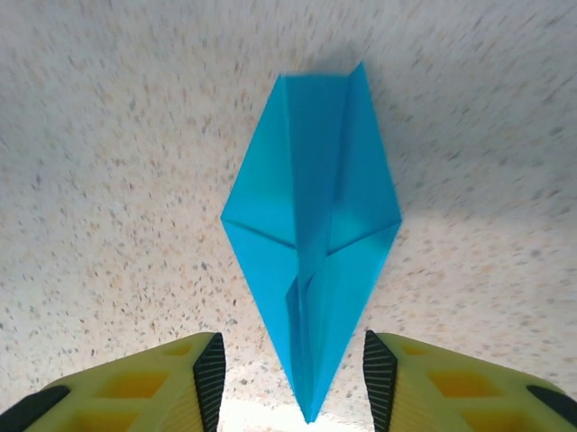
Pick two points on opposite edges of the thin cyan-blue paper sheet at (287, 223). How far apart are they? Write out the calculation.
Actual size ≈ 9.8 cm
Endpoints: (228, 200), (383, 262)
Apparent size = sqrt((383 - 228)^2 + (262 - 200)^2) = 167 px
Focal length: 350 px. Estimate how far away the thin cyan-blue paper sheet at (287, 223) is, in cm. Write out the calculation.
Distance = focal length * actual size / apparent size = 350 * 9.8 / 167 = 20.5 cm
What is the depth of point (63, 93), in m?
0.244
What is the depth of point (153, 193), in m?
0.229
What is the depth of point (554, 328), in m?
0.187
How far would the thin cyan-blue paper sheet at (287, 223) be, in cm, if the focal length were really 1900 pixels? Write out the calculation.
Distance = focal length * actual size / apparent size = 1900 * 9.8 / 167 = 111.5 cm
